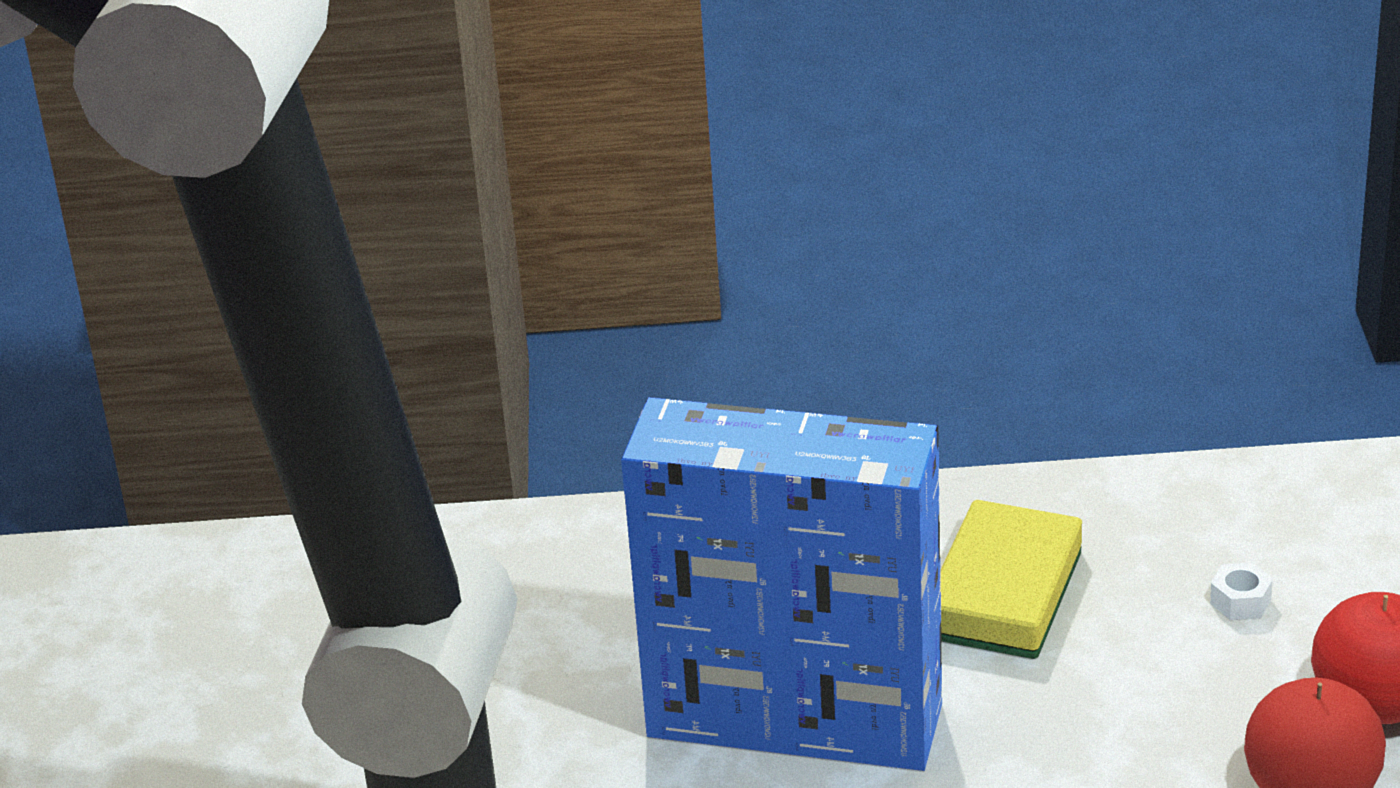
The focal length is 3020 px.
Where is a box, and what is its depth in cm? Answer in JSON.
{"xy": [787, 580], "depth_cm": 165.7}
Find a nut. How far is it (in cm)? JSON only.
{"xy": [1241, 591], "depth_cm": 182.8}
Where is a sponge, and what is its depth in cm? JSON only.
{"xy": [1007, 577], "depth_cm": 180.9}
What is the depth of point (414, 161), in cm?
252.9
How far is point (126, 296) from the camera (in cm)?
259.6
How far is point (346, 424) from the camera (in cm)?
144.2
